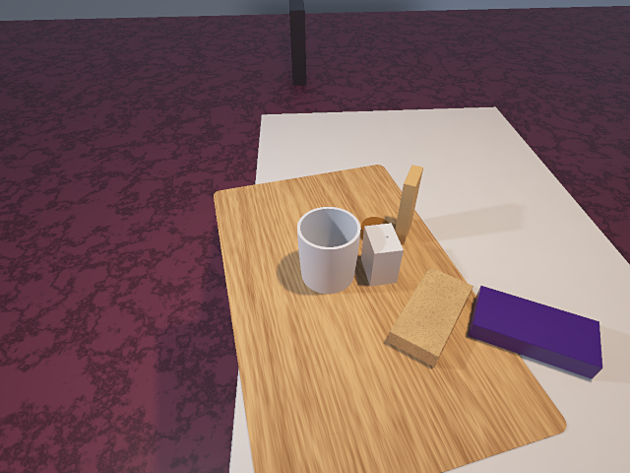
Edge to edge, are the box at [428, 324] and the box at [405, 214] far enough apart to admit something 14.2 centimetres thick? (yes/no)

No.

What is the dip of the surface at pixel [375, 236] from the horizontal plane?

About 1°.

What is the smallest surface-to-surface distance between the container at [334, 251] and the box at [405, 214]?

About 9.0 centimetres.

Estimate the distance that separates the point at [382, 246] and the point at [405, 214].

About 9.4 centimetres.

